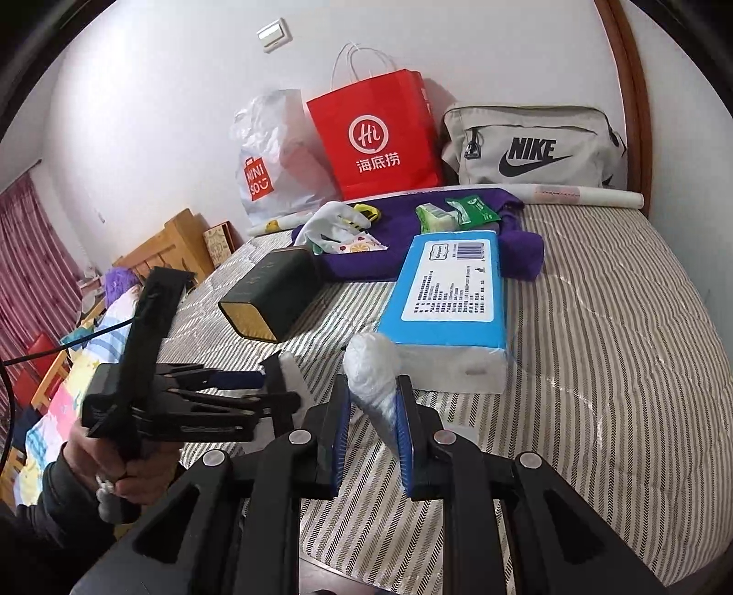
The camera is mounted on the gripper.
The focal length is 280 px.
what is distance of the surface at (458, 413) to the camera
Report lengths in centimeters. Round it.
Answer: roughly 19 centimeters
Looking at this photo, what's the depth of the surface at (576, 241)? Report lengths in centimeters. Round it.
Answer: roughly 30 centimeters
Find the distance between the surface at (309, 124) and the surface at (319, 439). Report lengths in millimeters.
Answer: roughly 684 millimeters
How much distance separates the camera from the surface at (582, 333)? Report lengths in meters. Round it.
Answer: roughly 0.20 meters
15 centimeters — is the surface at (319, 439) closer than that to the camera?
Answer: yes
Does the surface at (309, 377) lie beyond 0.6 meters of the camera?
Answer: no
